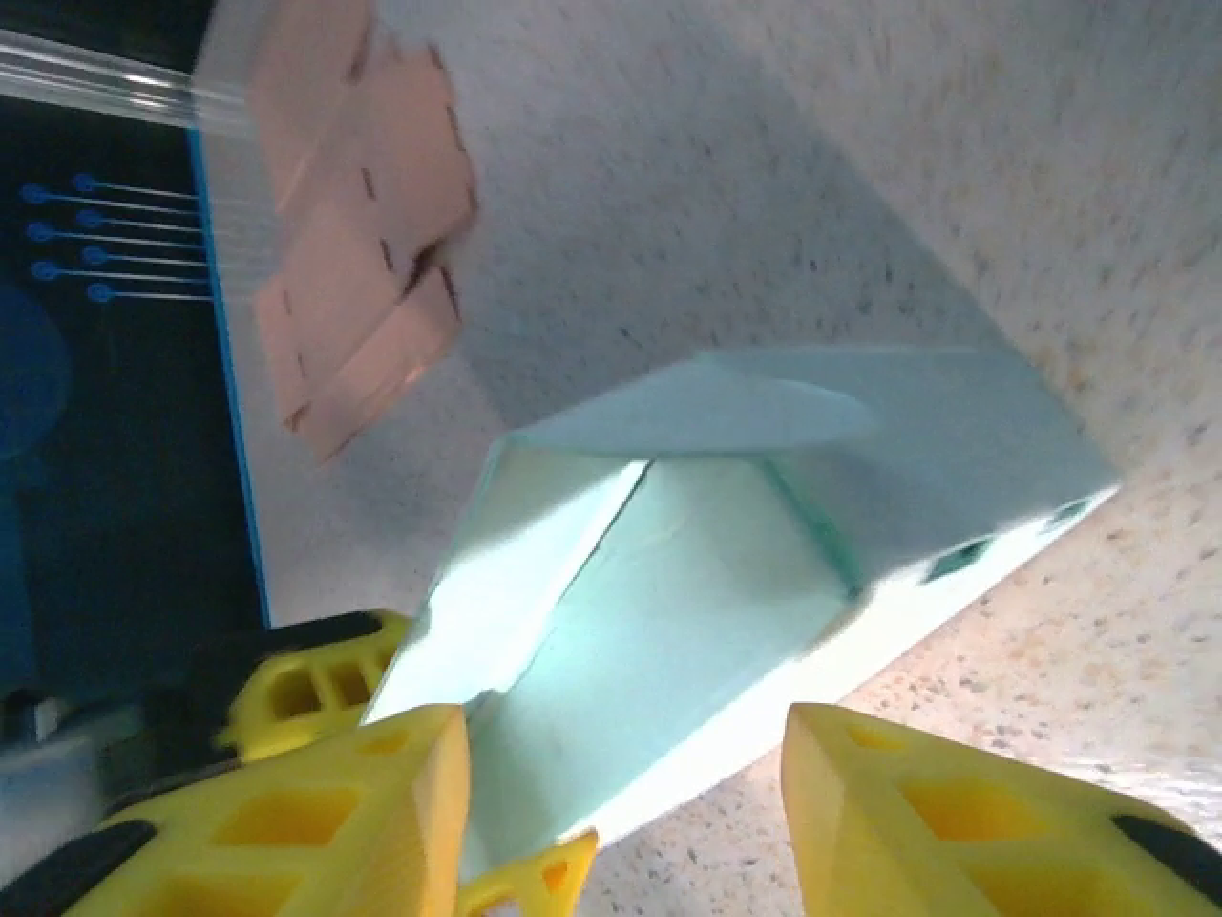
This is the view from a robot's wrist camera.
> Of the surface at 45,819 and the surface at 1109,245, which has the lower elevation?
the surface at 1109,245
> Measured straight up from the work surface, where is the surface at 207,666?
roughly 15.5 centimeters
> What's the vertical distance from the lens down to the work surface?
roughly 18.5 centimeters
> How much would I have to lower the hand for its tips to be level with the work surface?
roughly 12.7 centimeters
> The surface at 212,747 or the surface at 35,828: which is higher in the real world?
the surface at 35,828
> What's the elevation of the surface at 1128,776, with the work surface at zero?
roughly 0.0 centimeters
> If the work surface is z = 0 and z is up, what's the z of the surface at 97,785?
roughly 17.5 centimeters
